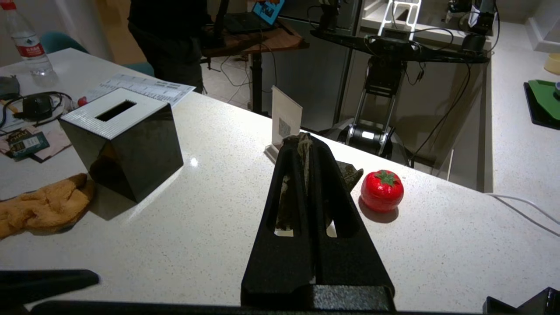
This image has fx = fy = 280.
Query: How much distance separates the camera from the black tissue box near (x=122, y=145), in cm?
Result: Close to 46.9 centimeters.
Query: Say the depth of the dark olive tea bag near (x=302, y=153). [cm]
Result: It's 12.3 centimeters away.
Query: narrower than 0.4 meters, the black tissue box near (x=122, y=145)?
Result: Yes.
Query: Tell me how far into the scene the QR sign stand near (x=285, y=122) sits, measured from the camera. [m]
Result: It's roughly 0.595 meters from the lens.
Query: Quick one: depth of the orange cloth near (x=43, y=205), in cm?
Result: The camera is 48.8 centimeters from the orange cloth near (x=43, y=205).
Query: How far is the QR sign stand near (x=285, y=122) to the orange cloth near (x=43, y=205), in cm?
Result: Around 46.6 centimeters.
